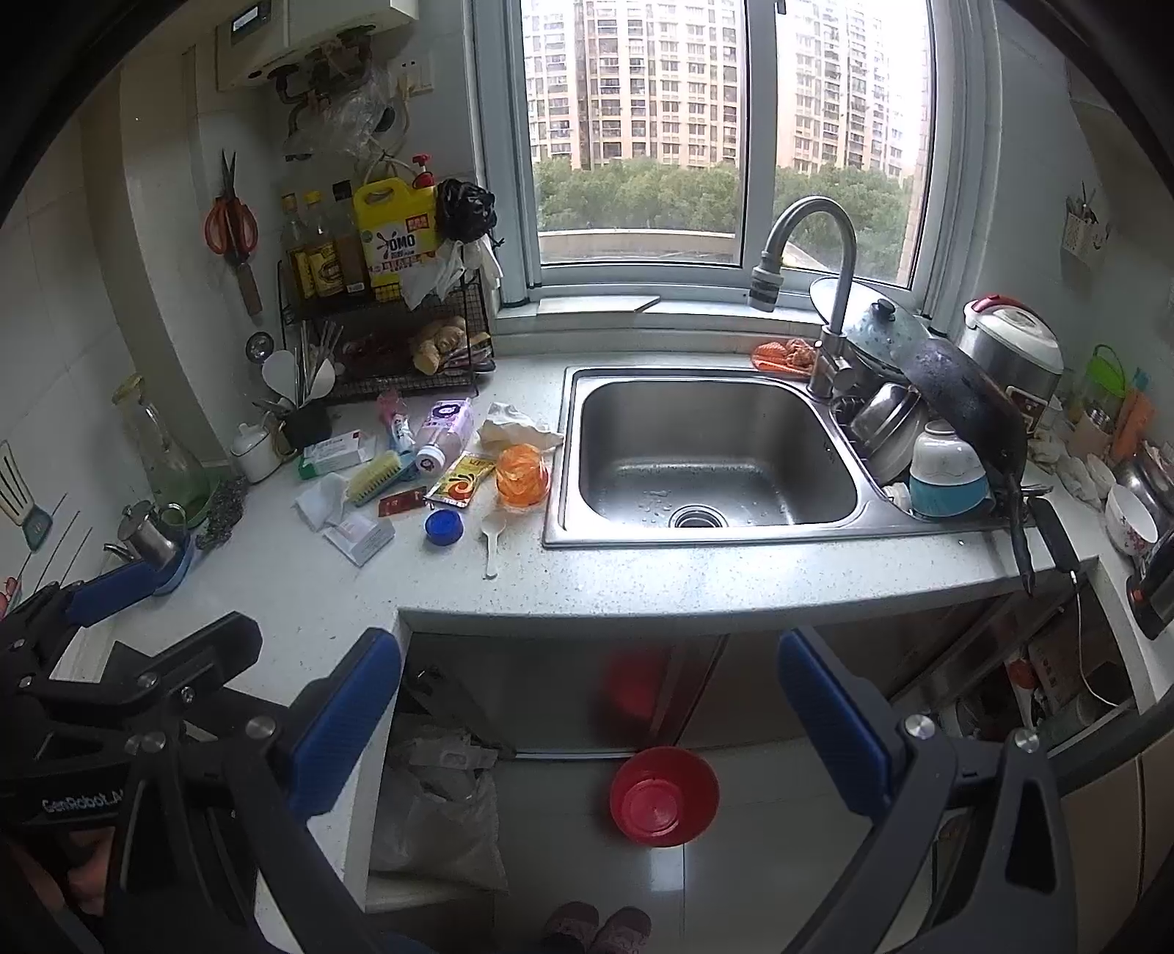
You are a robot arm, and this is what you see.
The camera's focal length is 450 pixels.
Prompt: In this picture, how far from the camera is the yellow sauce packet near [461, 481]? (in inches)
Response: roughly 21.8 in

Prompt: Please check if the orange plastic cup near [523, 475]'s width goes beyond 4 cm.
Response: yes

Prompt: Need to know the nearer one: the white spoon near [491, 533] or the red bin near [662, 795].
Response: the white spoon

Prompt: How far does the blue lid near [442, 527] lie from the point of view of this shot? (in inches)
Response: roughly 19.1 in

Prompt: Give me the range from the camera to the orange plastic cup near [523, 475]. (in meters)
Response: roughly 0.493 m

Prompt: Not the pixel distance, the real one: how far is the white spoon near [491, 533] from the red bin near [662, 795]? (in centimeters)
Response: roughly 77.2 cm

